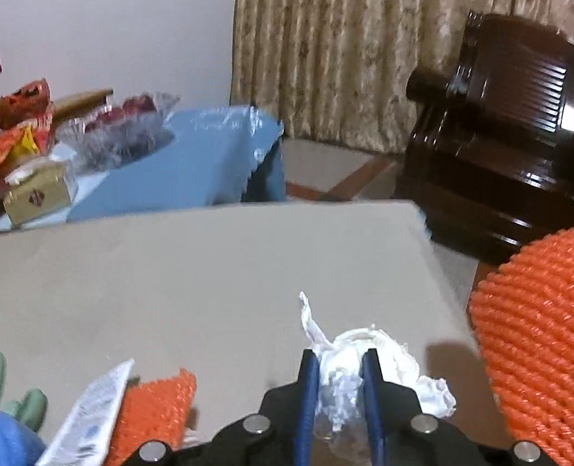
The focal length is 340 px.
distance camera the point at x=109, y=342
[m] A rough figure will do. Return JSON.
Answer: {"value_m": 0.24}
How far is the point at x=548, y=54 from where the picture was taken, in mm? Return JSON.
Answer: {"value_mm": 1077}
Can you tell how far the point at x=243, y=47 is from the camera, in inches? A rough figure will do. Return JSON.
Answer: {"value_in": 86}
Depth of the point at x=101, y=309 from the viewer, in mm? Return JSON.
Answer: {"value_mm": 269}
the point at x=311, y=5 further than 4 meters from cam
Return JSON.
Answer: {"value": false}
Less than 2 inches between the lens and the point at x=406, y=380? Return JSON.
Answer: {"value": false}
